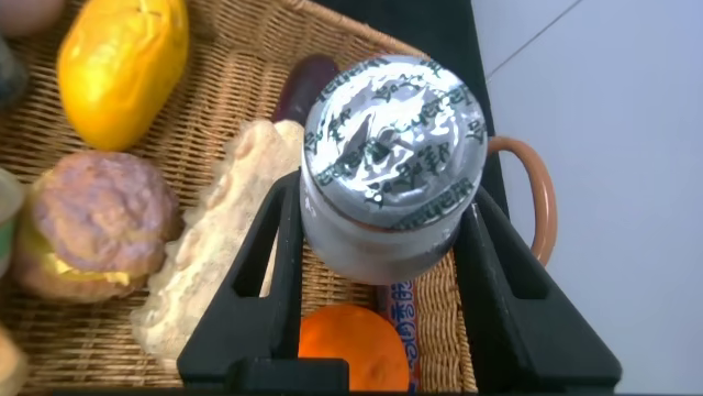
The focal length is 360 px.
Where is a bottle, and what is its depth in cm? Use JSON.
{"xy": [397, 144], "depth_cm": 7.4}
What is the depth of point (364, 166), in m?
0.07
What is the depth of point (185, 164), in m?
0.25
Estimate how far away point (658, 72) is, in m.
0.29
